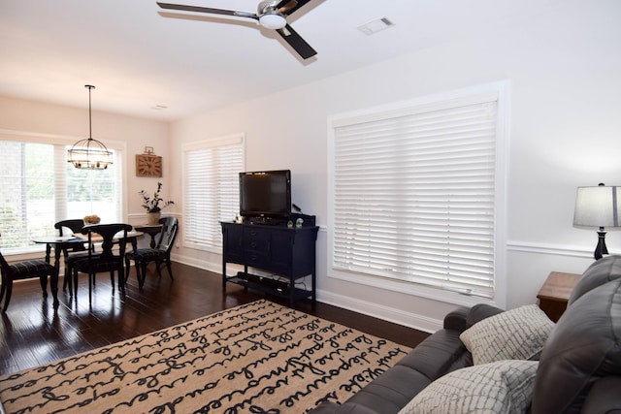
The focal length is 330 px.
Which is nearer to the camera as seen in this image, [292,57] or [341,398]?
[341,398]

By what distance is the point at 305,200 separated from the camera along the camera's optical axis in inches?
175

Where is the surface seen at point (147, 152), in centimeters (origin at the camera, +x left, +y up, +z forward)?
(325, 108, 657)

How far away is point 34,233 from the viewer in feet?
17.6

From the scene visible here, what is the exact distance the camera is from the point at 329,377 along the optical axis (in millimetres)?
2469

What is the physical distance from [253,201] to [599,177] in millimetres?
3667

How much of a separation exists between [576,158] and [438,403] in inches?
97.7

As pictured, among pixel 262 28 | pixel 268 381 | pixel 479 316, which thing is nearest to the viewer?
pixel 479 316

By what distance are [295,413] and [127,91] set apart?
471cm

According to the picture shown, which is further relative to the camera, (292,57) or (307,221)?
(307,221)

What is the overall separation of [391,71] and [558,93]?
5.07 feet

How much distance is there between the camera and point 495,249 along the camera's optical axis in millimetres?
2910

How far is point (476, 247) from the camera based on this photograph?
3029 millimetres

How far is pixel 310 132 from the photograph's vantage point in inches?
170

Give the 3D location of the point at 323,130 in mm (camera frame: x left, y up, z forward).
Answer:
(-166, 971, 4184)

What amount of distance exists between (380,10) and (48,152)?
572 centimetres

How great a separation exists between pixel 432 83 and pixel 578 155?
4.57 feet

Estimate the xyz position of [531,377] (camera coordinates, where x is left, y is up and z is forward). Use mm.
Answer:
(-670, -518, 1002)

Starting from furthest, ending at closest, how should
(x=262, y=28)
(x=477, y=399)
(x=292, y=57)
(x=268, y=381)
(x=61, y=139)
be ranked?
(x=61, y=139) → (x=292, y=57) → (x=262, y=28) → (x=268, y=381) → (x=477, y=399)

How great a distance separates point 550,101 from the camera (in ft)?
8.65

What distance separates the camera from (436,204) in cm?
326

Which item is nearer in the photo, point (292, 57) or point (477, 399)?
point (477, 399)

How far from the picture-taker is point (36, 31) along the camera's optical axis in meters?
2.97
